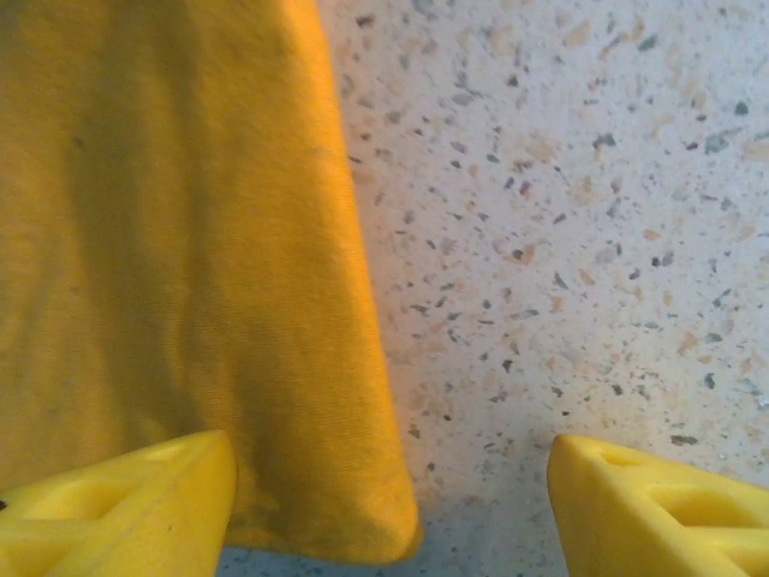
Q: What two moves in the plane perpendicular to the gripper's axis would put the TCP in line with the t-shirt near <179, 265> in centimetres?
A: 4.8 cm to the left; 3.0 cm up
Q: Give the along-axis distance from the fingertip plane to the t-shirt near <179, 265>. Give it in centimetres.
A: Approximately 2.7 cm
